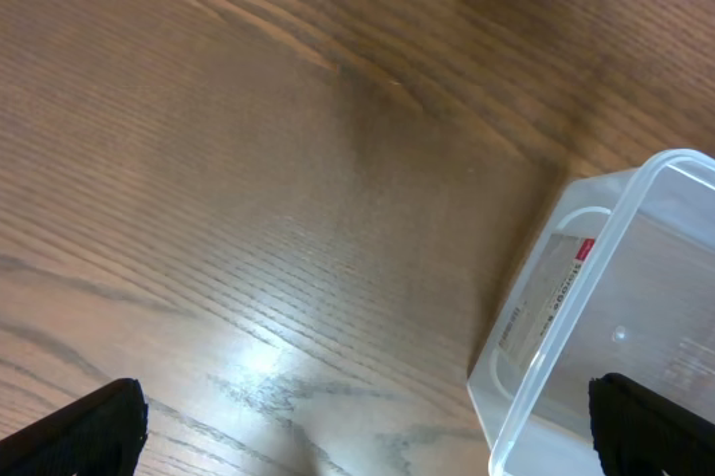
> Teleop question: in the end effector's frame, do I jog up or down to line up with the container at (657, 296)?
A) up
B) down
B)
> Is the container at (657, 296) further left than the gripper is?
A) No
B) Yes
A)
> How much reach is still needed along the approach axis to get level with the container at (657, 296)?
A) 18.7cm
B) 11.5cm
A)
